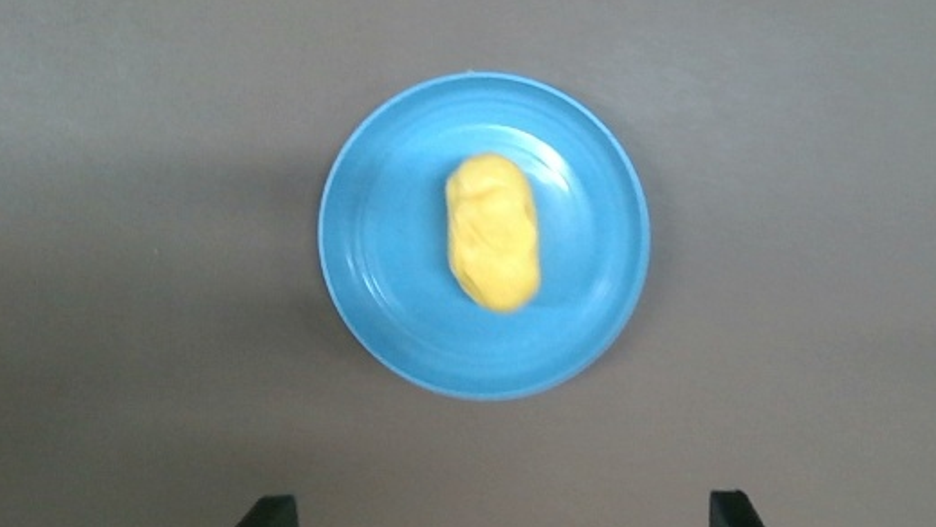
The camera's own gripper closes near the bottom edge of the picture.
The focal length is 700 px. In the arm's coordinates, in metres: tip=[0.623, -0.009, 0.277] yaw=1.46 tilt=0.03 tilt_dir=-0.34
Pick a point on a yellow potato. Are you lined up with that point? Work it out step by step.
Yellow potato: at (493, 217)
Where the gripper would land: (530, 296)
Offset right in the image ≈ -0.019 m
Offset up in the image ≈ 0.047 m
Image right, in the arm's axes = (cos(yaw), sin(yaw)) = (cos(1.46), sin(1.46)) = (0.111, 0.994)
Image up, in the arm's axes = (-sin(yaw), cos(yaw)) = (-0.994, 0.111)
Move = offset right × image right + offset up × image up = -0.019 × (0.111, 0.994) + 0.047 × (-0.994, 0.111) = (-0.049, -0.014) m
New position = tip + move = (0.623, -0.009) + (-0.049, -0.014) = (0.574, -0.023) m
Length of the move = √((-0.049)² + (-0.014)²) = 0.051 m
Lined up (within 0.02 m)? 0.051 ≥ 0.02, so no
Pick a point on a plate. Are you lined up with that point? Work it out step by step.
Plate: at (395, 293)
Where the gripper would land: (530, 296)
Offset right in the image ≈ -0.085 m
Offset up in the image ≈ -0.003 m
Image right, in the arm's axes = (cos(yaw), sin(yaw)) = (cos(1.46), sin(1.46)) = (0.111, 0.994)
Image up, in the arm's axes = (-sin(yaw), cos(yaw)) = (-0.994, 0.111)
Move = offset right × image right + offset up × image up = -0.085 × (0.111, 0.994) + (-0.003) × (-0.994, 0.111) = (-0.006, -0.085) m
New position = tip + move = (0.623, -0.009) + (-0.006, -0.085) = (0.617, -0.094) m
Length of the move = √((-0.006)² + (-0.085)²) = 0.085 m
Lined up (within 0.02 m)? 0.085 ≥ 0.02, so no
